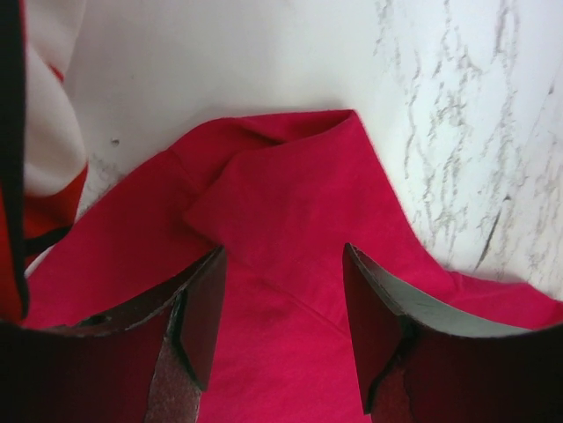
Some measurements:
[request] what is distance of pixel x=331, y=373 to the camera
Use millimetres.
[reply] 214 millimetres
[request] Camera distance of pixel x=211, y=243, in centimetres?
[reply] 15.3 centimetres
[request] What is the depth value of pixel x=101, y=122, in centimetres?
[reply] 12.3 centimetres
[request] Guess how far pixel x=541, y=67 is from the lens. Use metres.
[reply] 0.238 metres
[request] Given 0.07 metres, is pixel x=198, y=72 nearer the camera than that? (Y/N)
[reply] N
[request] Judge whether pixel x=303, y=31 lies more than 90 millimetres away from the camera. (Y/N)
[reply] Y
